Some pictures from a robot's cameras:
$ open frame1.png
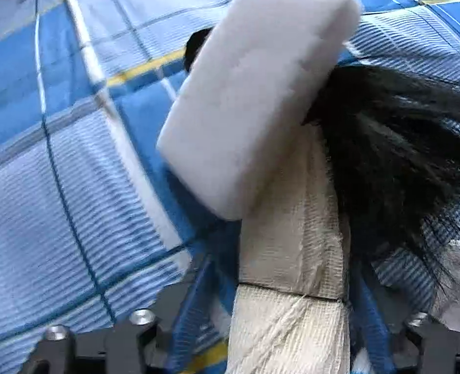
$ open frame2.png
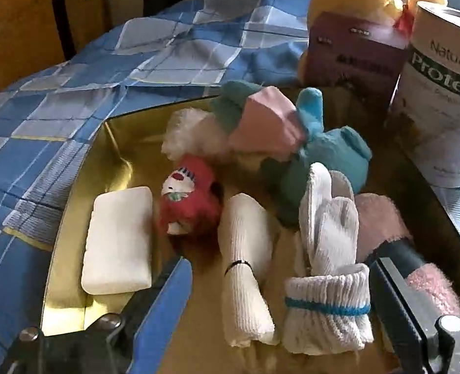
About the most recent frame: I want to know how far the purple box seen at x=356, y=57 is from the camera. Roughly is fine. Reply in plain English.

270 mm.

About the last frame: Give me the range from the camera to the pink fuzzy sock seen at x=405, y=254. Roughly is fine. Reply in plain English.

Looks like 170 mm.

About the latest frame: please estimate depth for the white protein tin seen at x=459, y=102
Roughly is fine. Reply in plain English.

Roughly 194 mm.

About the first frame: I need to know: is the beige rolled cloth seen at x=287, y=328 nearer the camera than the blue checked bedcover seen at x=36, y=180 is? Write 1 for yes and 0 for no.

1

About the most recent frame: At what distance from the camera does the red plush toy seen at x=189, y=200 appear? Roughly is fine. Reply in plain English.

Its depth is about 225 mm.

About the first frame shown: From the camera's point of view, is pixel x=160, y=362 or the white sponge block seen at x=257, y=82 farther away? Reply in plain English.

The white sponge block seen at x=257, y=82 is more distant.

